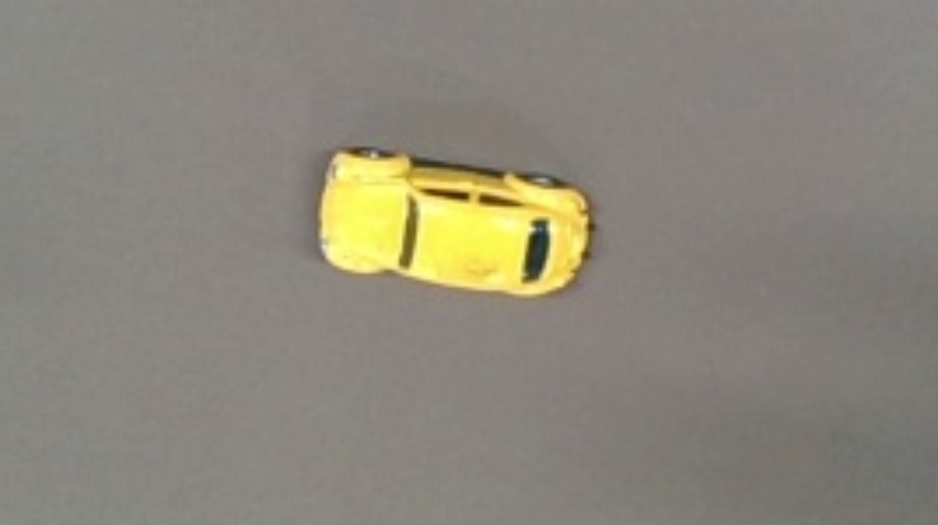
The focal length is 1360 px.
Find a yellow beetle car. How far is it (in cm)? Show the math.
Location: (467, 229)
Edges: (325, 204), (584, 244)
Size in the image = sqrt((584 - 325)^2 + (244 - 204)^2) = 262 px
Physical size: about 10.3 cm
Distance = focal length * physical size / size in the image = 1360 * 10.3 / 262 = 53.5 cm
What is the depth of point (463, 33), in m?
0.540
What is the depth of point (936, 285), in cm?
55.2
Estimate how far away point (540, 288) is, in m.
0.536
